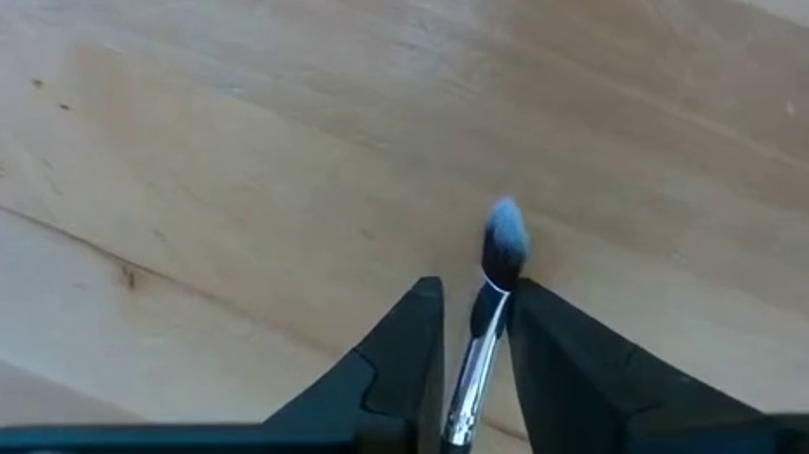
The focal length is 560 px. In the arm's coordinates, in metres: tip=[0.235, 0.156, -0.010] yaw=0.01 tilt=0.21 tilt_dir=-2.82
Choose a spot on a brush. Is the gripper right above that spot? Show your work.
Brush: pixel (507, 233)
Where the gripper would land: (489, 294)
Error right in the image ~ 0.002 m
Error up in the image ~ 0.014 m
Image right, in the arm's axes = (cos(yaw), sin(yaw)) = (cos(0.01), sin(0.01)) = (1.000, 0.010)
Image up, in the arm's axes = (-sin(yaw), cos(yaw)) = (-0.010, 1.000)
Move = error right * image right + error up * image up = 0.002 * (1.000, 0.010) + 0.014 * (-0.010, 1.000) = (0.002, 0.014) m
New position = tip + move = (0.235, 0.156) + (0.002, 0.014) = (0.237, 0.170) m
Distance to move = sqrt(0.002**2 + 0.014**2) = 0.014 m
Lined up (within 0.02 m)? 0.014 < 0.02, so yes
